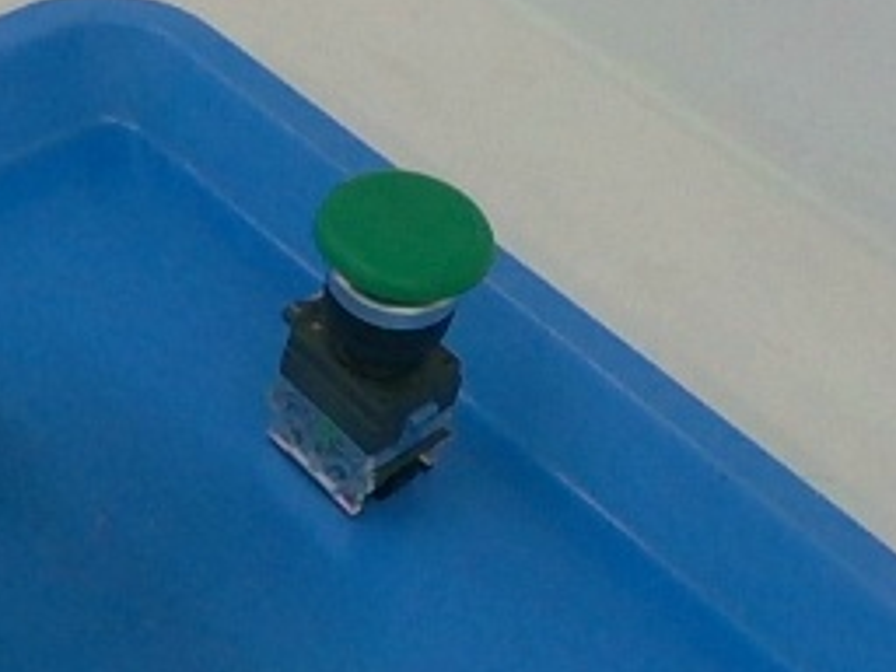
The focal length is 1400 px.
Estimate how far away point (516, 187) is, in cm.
43.6
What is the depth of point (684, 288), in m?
0.419
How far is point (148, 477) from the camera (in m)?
0.337
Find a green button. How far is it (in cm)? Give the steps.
Location: (404, 239)
Edge pixels: (316, 239), (491, 239)
Span in the image = 491 - 316 = 175 px
True span: about 3.7 cm
Depth = focal length * true span / span in the image = 1400 * 3.7 / 175 = 29.6 cm
